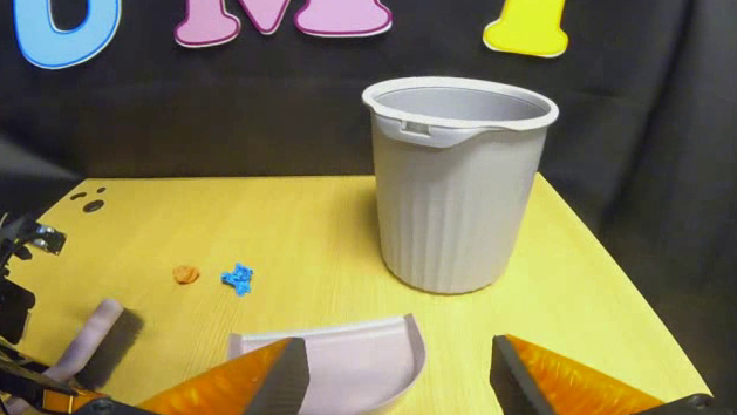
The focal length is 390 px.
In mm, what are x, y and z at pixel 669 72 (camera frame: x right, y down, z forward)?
(590, -293, 515)

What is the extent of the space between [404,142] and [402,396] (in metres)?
0.283

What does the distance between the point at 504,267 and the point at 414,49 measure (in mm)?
417

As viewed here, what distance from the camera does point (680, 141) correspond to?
52.5 centimetres

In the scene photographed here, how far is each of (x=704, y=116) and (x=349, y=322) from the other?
2.363ft

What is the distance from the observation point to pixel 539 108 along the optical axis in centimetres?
40.3

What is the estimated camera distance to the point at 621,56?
0.542 m

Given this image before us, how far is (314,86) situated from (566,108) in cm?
47.4

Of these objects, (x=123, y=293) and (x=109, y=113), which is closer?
(x=123, y=293)

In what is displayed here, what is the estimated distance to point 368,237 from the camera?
1.869 feet

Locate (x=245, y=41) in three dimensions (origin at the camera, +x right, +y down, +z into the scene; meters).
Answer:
(-0.215, -0.312, 0.555)

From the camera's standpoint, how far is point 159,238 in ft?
1.856

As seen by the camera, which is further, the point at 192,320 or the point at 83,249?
the point at 83,249

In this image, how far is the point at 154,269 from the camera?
497 millimetres

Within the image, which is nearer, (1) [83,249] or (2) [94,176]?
(1) [83,249]

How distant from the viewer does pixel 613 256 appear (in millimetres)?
728

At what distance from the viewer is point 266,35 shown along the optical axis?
55.0 cm
